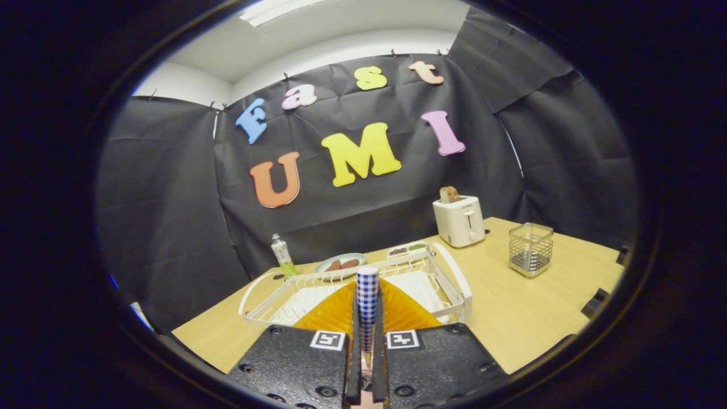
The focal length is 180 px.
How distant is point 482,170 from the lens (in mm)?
842

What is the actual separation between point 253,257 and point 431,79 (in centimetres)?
164.7

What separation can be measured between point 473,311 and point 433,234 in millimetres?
629

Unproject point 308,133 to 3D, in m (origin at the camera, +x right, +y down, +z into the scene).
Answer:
(-0.324, -0.461, 0.862)

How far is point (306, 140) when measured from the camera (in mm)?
866

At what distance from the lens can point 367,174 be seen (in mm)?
883

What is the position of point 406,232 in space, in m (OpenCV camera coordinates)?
(0.184, 0.130, 0.864)

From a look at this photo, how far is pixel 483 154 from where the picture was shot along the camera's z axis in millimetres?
834

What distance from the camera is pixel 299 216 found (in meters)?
0.88

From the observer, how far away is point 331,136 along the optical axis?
86.9cm

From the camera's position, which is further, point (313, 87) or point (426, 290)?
point (313, 87)

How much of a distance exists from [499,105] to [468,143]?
1.303 ft

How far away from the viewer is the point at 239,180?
2.743 ft

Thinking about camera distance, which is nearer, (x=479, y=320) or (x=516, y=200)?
(x=479, y=320)

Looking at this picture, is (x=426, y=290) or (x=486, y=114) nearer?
(x=426, y=290)

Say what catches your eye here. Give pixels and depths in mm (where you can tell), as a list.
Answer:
- small bottle (282, 255): 595 mm
- metal mesh basket (531, 249)
- small divided tray (406, 249): 694 mm
- wooden table (528, 318)
- white toaster (459, 221): 522 mm
- orange fluted plate (403, 315)

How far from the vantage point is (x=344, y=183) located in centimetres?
88.7

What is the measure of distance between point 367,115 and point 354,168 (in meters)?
0.36
